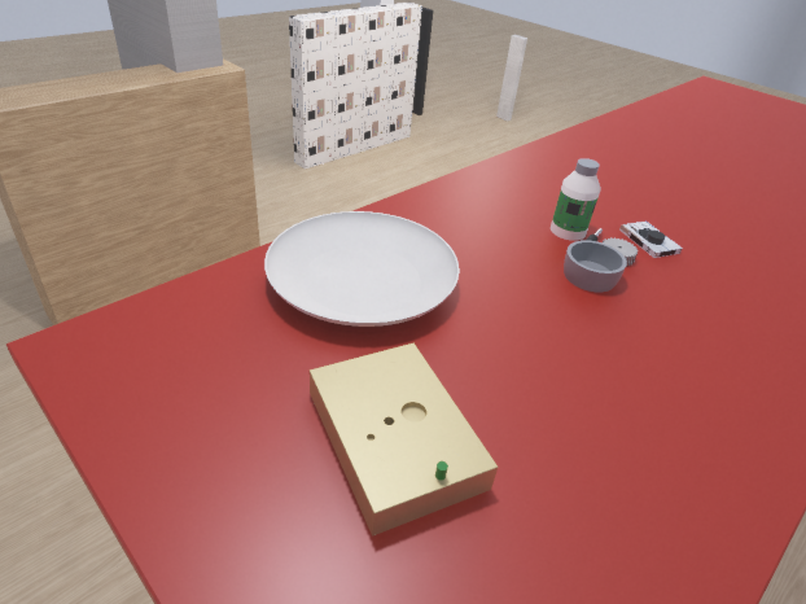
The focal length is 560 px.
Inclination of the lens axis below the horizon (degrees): 38
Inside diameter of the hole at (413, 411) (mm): 24
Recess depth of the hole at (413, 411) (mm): 6
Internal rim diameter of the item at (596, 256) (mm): 67
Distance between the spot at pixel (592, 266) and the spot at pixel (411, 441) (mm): 421
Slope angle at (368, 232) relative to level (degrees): 26
